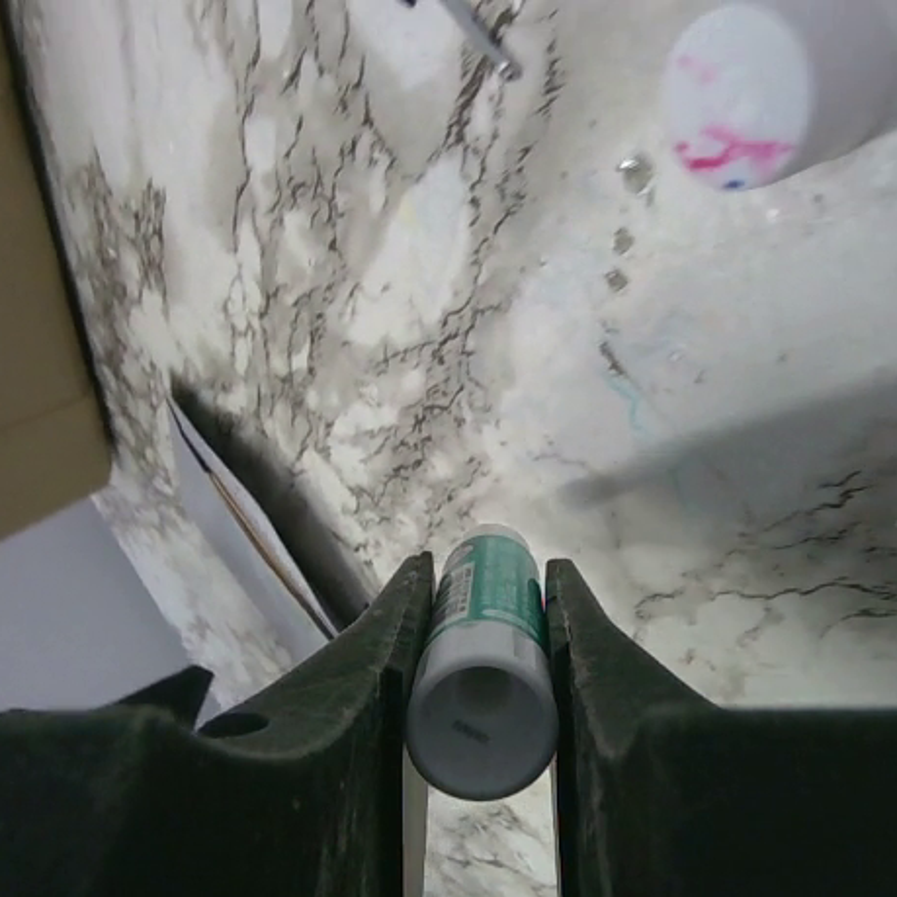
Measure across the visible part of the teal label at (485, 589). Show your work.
True size ≈ 1.6 cm
Opposite edges: (440, 586), (539, 593)
Size in pixels = √((539 − 440)² + (593 − 586)²) = 99 px
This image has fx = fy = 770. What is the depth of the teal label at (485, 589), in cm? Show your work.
Depth = focal length × true size ÷ size in pixels = 770 × 1.6 ÷ 99 = 12.4 cm
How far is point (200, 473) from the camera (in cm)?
39.1
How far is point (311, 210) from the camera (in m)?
0.199
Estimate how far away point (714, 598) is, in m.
0.157
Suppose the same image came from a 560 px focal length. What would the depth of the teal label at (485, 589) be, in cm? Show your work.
Depth = focal length × true size ÷ size in pixels = 560 × 1.6 ÷ 99 = 9.1 cm
